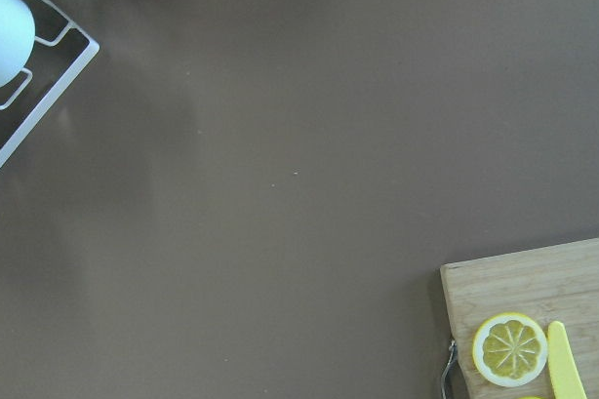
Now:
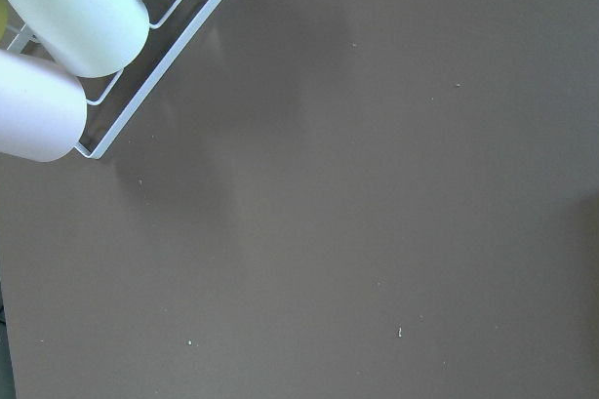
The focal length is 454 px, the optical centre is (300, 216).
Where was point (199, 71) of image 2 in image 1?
[51, 148]
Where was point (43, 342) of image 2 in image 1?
out of view
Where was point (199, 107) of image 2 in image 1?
[51, 184]
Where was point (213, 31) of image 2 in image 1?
[66, 109]
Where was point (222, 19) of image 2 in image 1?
[75, 98]
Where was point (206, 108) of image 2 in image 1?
[58, 185]
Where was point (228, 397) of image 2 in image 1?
out of view
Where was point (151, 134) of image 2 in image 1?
[2, 210]
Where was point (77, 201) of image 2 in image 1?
out of view
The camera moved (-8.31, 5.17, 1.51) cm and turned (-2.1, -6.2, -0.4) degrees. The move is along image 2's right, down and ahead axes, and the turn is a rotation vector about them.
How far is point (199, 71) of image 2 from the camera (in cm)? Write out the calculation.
Match in image 1: (51, 148)
Lens distortion: small
With the camera's turn undone = (51, 148) rotated by (2.1, 6.2, 0.4) degrees = (111, 133)
Disparity in x = 111 − 199 = -88 px
Pixels from centre = 111 − 300 = -189 px
Depth = (focal length × move right − pixels from centre × move ahead) / disparity = (454 × (-8.31) − (-189) × 1.51) / (-88) = (-3772.74 − (-285.39)) / (-88) = -3487.35 / (-88) = 39.6 cm
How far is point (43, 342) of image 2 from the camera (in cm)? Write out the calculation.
Match in image 1: out of view, so can't triangulate
Depth by eye ≈ 43.1 cm
